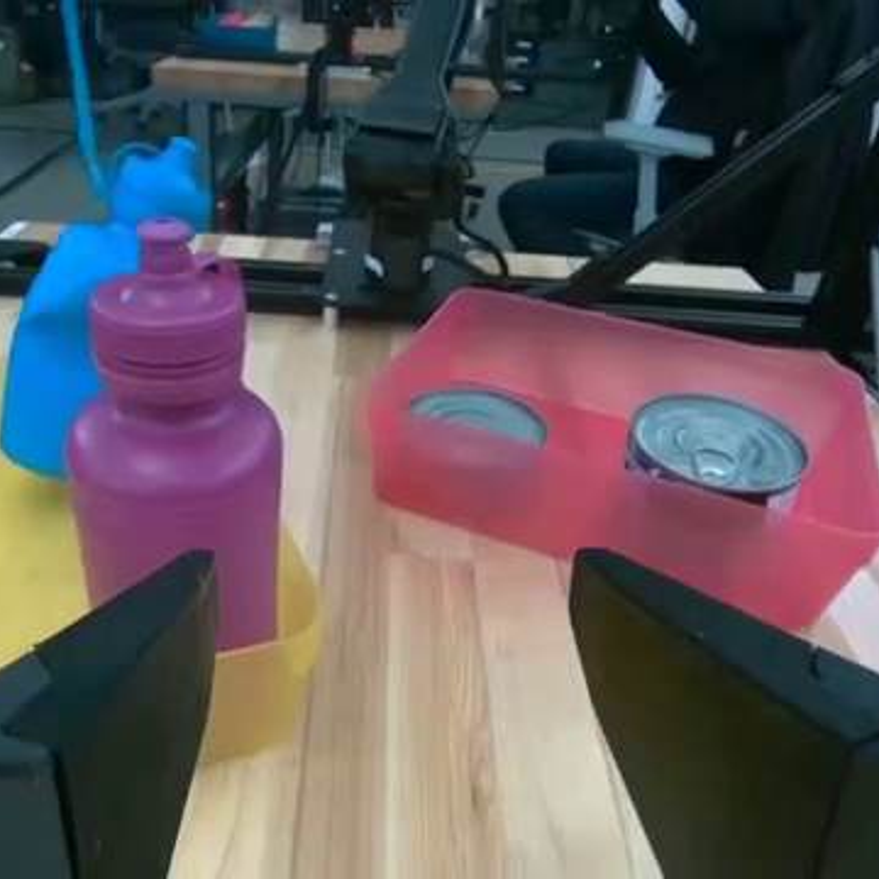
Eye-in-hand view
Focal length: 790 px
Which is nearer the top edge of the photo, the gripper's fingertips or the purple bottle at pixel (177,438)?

The purple bottle at pixel (177,438).

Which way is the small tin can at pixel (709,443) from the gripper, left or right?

Right.

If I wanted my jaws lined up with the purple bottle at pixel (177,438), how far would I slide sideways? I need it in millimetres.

60 millimetres left.

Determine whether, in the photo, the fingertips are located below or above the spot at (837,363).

Below.

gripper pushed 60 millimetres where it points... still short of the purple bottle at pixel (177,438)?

Yes.

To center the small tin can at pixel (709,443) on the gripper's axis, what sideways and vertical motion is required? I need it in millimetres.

179 millimetres right, 80 millimetres down.

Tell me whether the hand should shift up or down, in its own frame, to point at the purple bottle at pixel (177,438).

Down.

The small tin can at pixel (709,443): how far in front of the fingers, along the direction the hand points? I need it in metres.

Around 0.283 metres.

